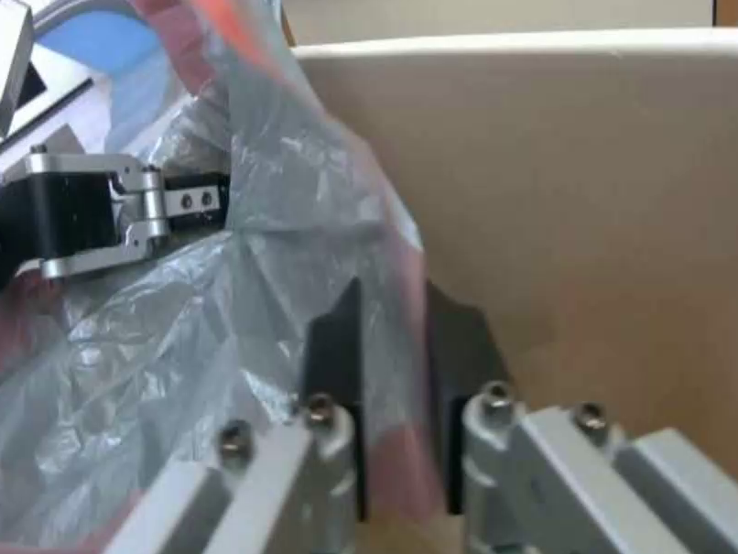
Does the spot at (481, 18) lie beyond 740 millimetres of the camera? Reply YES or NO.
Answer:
NO.
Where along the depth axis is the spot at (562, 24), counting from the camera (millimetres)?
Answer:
366 millimetres.
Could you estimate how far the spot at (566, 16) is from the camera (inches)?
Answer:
14.2 inches.
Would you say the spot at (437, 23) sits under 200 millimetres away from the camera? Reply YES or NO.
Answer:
NO.
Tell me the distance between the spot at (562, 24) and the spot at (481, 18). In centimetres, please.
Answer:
6.8 centimetres.
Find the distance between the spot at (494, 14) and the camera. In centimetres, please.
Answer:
38.7 centimetres.
